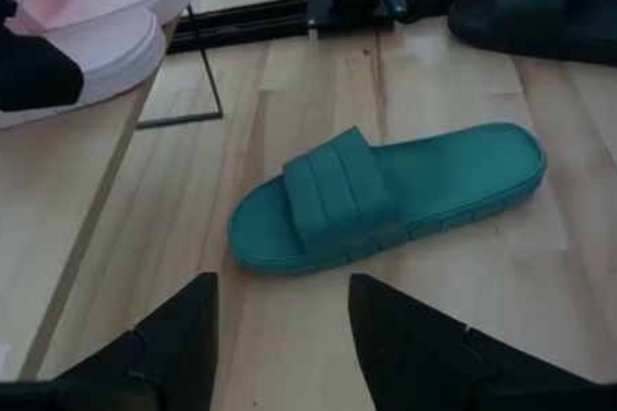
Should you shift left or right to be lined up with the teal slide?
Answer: right
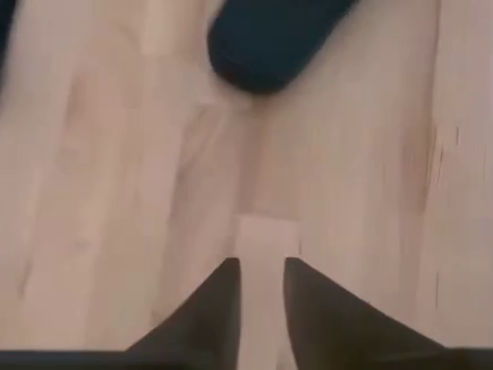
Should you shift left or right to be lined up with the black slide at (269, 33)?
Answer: right
